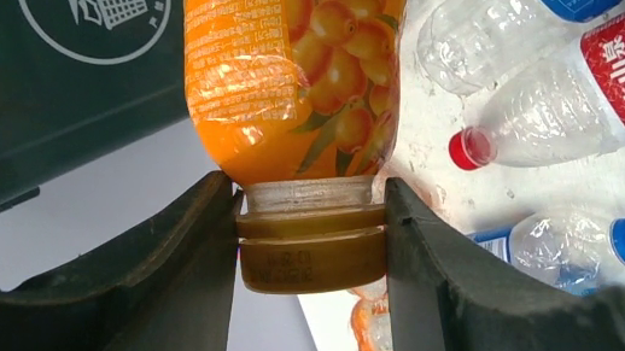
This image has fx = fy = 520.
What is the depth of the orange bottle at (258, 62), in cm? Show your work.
Physical size ≈ 5.4 cm
Edge pixels: (184, 64), (397, 59)
Size in the image = √((397 - 184)² + (64 - 59)²) = 213 px
Distance from the camera = focal length × physical size / size in the image = 520 × 5.4 / 213 = 13.2 cm
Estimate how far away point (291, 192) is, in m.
0.13
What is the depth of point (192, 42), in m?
0.13
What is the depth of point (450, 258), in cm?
8.7
